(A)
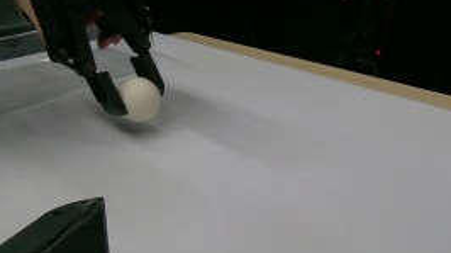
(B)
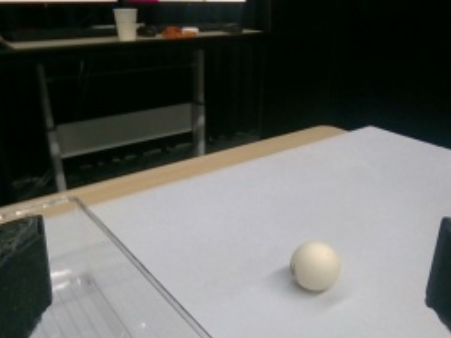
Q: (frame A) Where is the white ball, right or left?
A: Left
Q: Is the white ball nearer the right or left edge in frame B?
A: Right
